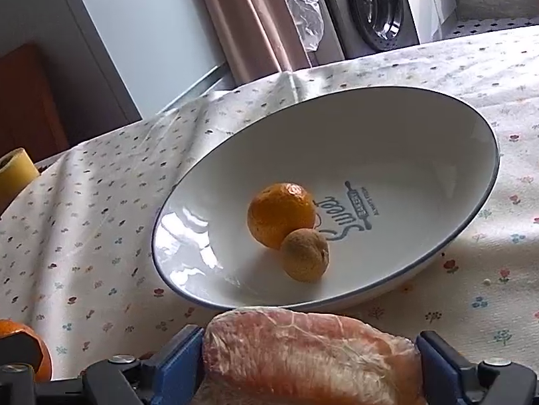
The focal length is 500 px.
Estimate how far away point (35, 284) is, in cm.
35.8
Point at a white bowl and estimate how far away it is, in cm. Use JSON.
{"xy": [439, 132], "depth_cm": 29.7}
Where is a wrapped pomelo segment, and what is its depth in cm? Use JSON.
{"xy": [314, 366], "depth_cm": 12.0}
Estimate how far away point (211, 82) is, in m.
1.23
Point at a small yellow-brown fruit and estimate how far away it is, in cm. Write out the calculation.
Position in the image: (304, 253)
Edge pixels: (303, 228), (303, 282)
Size in pixels = 282 - 228 = 54 px
Actual size: about 2.8 cm
Distance = focal length * actual size / size in pixels = 500 * 2.8 / 54 = 25.9 cm
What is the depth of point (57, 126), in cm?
102.2
